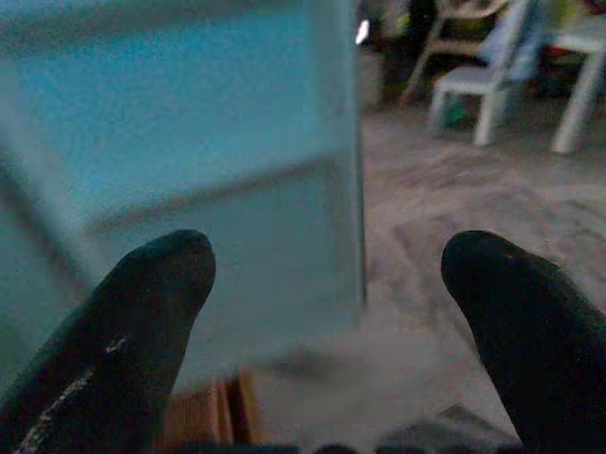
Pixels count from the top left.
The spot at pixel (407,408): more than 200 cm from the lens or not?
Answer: No.
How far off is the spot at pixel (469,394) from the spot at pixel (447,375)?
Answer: ~6.0 cm
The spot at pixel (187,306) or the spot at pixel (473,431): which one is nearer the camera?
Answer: It looks like the spot at pixel (187,306) is nearer.
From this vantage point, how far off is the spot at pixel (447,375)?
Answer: Approximately 91.6 cm.
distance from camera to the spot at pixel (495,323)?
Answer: 8.1 cm.
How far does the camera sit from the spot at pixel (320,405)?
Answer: I'd say 88.7 cm.
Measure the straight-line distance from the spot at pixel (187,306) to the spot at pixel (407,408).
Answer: roughly 91.0 cm
